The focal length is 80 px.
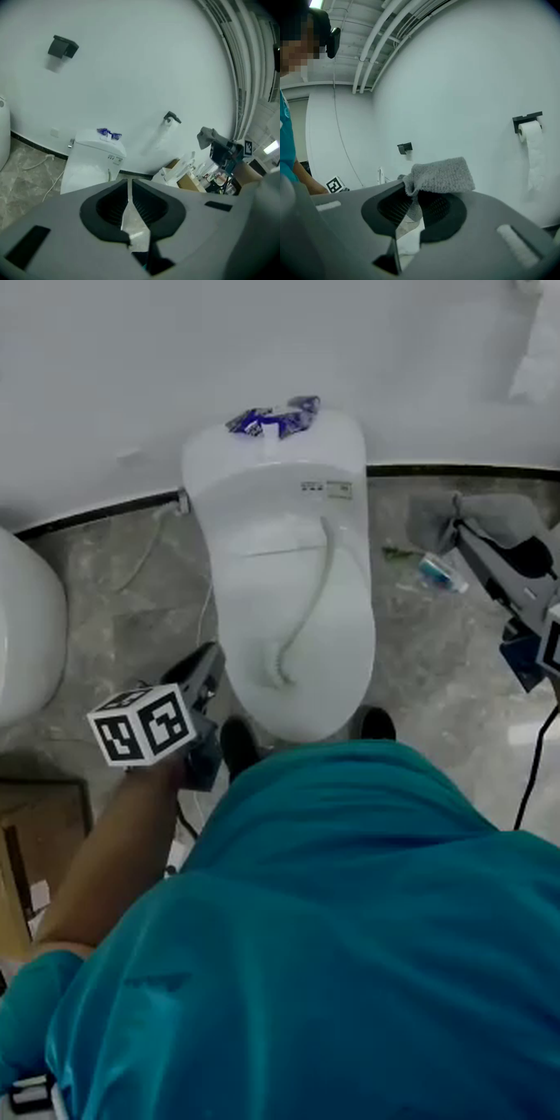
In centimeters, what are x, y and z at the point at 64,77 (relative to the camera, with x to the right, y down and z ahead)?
(-53.4, -46.6, 36.5)

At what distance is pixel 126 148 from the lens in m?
0.97

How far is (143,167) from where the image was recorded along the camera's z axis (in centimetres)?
135.3

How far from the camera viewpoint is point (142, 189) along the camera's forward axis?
86 mm

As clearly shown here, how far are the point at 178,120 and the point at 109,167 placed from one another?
834 millimetres

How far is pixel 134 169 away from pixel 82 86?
128.1 centimetres

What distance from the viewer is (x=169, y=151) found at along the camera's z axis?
1310 mm

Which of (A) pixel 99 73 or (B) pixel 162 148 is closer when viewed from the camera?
(A) pixel 99 73

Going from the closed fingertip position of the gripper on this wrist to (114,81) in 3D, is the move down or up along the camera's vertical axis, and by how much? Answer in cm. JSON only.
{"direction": "up", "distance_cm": 50.4}

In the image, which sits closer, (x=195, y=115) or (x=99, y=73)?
(x=99, y=73)

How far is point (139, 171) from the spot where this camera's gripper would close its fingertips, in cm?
139.2

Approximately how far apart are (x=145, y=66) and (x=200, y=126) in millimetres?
1215

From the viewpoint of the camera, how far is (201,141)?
0.29 metres

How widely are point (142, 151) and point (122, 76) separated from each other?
0.88m

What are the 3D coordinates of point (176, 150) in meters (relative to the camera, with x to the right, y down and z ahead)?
(0.624, 0.182, 1.368)

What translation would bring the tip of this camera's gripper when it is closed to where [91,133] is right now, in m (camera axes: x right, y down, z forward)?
(-0.318, -0.099, 0.384)

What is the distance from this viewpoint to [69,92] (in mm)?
440

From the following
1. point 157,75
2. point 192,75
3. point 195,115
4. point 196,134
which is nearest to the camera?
point 157,75

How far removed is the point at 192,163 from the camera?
3.712 feet

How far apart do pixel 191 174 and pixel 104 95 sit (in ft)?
5.74

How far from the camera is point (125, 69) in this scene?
0.50m

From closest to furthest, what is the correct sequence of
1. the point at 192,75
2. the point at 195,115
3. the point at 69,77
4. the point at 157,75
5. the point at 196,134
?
the point at 69,77 < the point at 157,75 < the point at 192,75 < the point at 195,115 < the point at 196,134

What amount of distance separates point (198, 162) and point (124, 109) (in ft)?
8.68

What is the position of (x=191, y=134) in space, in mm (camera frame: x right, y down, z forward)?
(847, -83, 1256)

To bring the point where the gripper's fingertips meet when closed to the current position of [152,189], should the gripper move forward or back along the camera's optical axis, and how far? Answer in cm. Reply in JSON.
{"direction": "back", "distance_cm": 2.9}

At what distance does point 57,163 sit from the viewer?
0.64 metres

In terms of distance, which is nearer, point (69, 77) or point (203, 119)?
point (69, 77)
